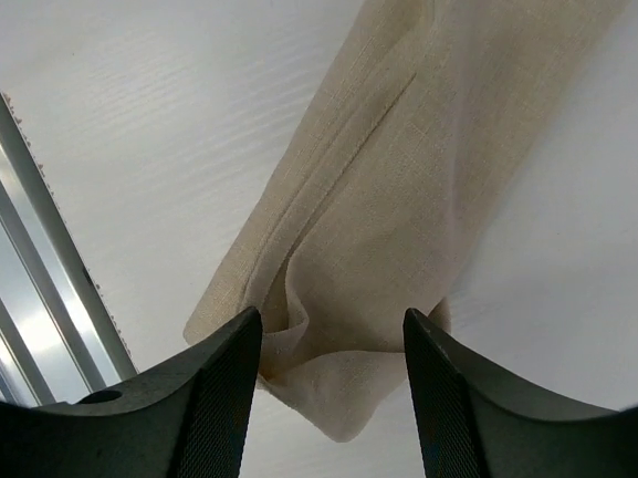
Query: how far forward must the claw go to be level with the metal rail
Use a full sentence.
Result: The approach-axis offset between the TCP and the metal rail is 6 cm.
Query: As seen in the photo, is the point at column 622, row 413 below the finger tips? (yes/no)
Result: Yes.
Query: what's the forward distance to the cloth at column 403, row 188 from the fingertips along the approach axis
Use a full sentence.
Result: The approach-axis offset between the TCP and the cloth is 4 cm.
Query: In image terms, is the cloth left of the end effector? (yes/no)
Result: No
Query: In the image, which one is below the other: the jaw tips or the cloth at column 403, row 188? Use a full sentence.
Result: The jaw tips appear below the cloth at column 403, row 188 in the image.
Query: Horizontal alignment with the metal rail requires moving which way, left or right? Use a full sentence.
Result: To reach the metal rail, the hand has to go left.
